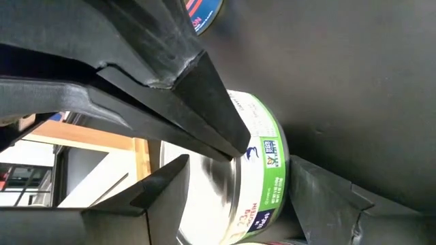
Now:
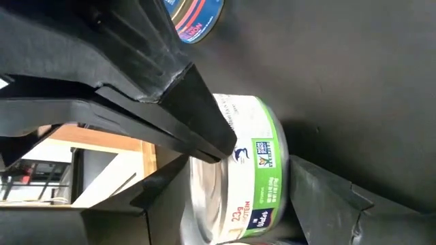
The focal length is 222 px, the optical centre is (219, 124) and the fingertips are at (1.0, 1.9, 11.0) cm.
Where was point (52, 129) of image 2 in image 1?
[36, 124]
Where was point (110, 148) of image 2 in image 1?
[100, 147]
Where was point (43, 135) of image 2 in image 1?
[25, 130]
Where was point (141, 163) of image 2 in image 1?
[134, 163]
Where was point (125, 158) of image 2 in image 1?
[116, 157]
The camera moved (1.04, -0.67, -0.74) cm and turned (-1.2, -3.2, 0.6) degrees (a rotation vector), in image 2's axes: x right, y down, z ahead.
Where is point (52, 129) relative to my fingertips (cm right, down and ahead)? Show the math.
Same point in image 1: (36, 124)
Lens distortion: small
With the camera's turn undone = (36, 124) rotated by (1.2, 3.2, -0.6) degrees = (56, 121)
Parallax in y = 121 - 129 = -8 px, too small to triangulate
Depth by eye ≈ 13.3 cm
Right of the camera ≈ -10.2 cm
Down from the camera ≈ 0.3 cm
From the fingertips = (right, down, depth) - fingertips = (-10.2, 0.3, 13.3) - (1.0, 1.9, 11.0) = (-11.2, -1.6, 2.3) cm
Would closing now pinch that exact spot? no
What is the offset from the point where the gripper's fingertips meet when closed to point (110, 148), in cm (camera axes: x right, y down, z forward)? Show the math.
Same point in image 1: (100, 147)
Lens distortion: small
With the camera's turn undone = (100, 147) rotated by (1.2, 3.2, -0.6) degrees = (116, 143)
Parallax in x = 116 - 110 = 6 px, too small to triangulate
Depth by eye ≈ 23.3 cm
Right of the camera ≈ -11.6 cm
Down from the camera ≈ 2.6 cm
From the fingertips = (right, down, depth) - fingertips = (-11.6, 2.6, 23.3) - (1.0, 1.9, 11.0) = (-12.6, 0.7, 12.3) cm
Would closing now pinch that exact spot? no
